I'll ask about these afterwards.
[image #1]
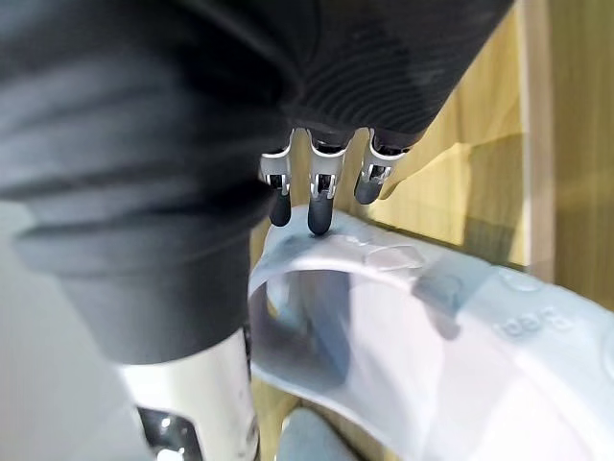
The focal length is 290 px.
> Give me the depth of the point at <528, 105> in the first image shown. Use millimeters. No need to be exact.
98mm
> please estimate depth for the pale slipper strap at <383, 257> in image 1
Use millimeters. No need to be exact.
133mm
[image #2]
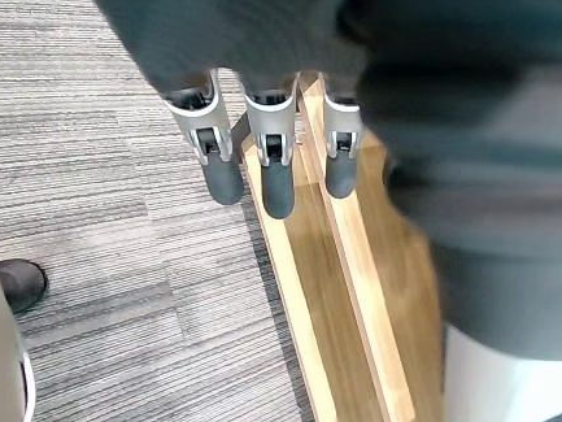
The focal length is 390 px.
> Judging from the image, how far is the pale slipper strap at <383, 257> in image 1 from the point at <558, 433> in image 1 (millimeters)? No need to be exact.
85mm
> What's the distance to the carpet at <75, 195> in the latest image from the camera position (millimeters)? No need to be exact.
530mm
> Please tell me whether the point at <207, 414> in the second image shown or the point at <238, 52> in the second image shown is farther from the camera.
The point at <207, 414> in the second image shown
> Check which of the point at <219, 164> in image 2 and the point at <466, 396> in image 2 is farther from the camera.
The point at <219, 164> in image 2
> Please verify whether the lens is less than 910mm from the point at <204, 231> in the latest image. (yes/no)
Yes
